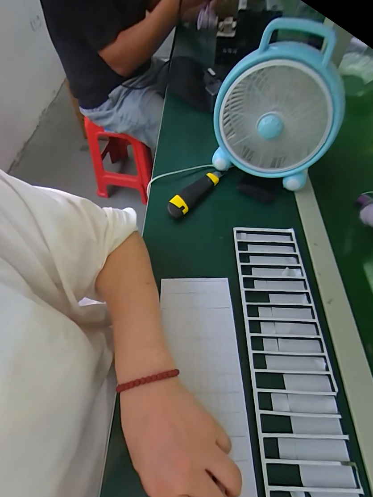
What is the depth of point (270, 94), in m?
0.415
